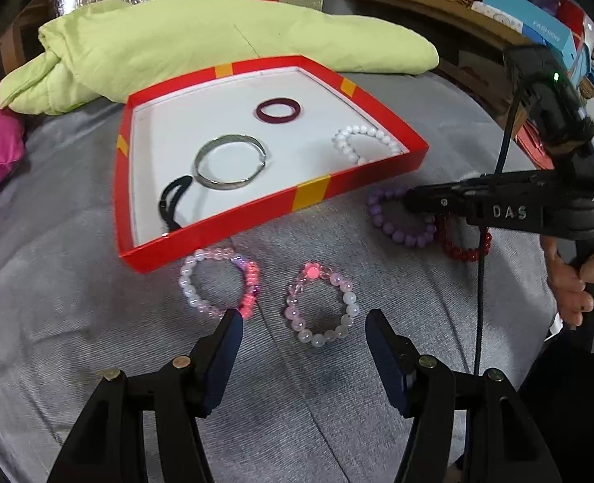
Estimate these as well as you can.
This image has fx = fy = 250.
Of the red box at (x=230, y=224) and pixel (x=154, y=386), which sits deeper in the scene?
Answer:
the red box at (x=230, y=224)
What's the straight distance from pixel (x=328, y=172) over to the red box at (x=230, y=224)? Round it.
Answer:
10 centimetres
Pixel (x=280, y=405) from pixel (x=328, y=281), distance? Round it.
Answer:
8 centimetres
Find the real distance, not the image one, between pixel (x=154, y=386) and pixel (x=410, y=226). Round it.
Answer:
19 centimetres
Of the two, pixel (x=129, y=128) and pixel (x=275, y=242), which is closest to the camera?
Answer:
pixel (x=275, y=242)
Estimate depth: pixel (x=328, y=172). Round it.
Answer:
20 centimetres
